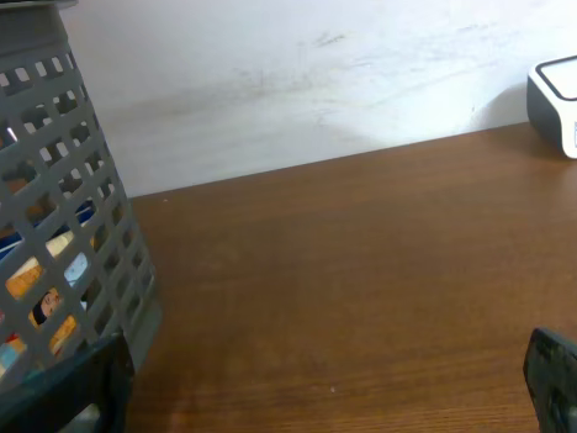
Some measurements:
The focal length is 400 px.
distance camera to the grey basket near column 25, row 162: 22.8 centimeters.
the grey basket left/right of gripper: Left.
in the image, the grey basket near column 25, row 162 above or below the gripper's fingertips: Above.
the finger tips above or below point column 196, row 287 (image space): Below.
